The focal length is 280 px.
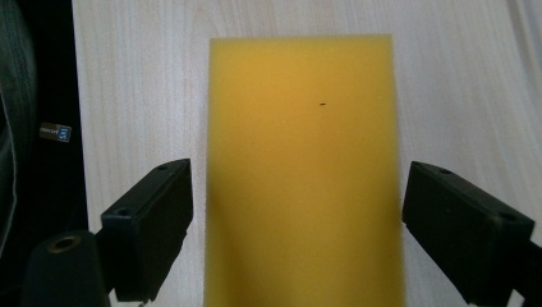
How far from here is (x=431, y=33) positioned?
0.137 metres

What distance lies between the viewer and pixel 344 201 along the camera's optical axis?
73mm

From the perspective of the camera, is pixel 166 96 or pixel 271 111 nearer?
pixel 271 111

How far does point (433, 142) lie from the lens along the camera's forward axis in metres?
0.131

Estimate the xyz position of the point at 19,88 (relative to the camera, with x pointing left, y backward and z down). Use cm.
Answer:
(20.7, -22.8, -5.3)

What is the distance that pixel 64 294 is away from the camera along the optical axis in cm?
4.7

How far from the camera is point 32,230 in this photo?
8.94 inches

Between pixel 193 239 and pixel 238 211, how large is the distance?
0.069 meters

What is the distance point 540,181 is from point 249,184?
0.456 ft

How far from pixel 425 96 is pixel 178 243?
0.126 metres

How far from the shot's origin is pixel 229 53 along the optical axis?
0.314 feet

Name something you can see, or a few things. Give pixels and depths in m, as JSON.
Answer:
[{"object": "wooden table", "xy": [462, 83], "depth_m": 0.133}]

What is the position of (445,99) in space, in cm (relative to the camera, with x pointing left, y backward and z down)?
(-8.4, -13.3, -2.6)

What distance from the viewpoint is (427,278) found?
0.125 m

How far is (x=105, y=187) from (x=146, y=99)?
0.048m

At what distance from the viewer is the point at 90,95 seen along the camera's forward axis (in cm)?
14.1
